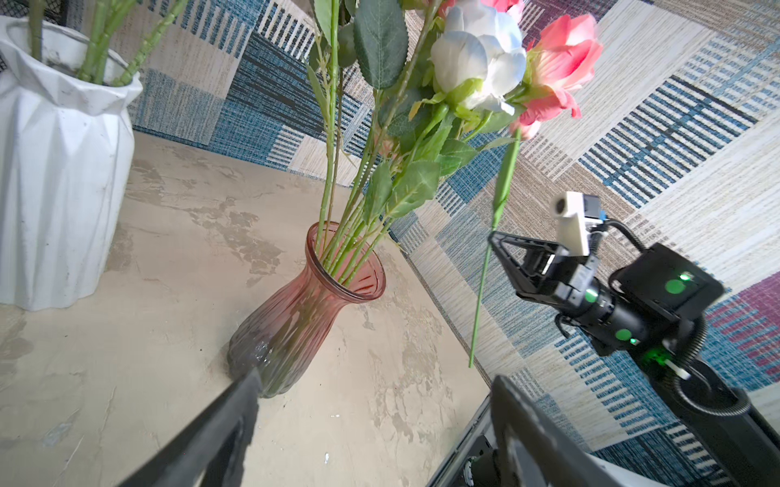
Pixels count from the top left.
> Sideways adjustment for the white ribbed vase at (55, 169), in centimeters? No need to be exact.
23 cm left.
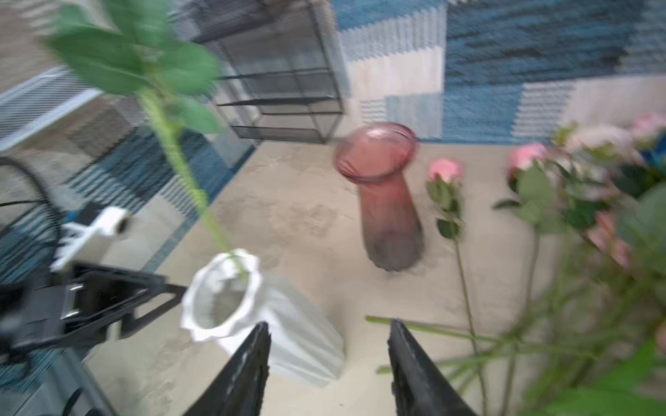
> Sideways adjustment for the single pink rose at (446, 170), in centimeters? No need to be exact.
23 cm right.
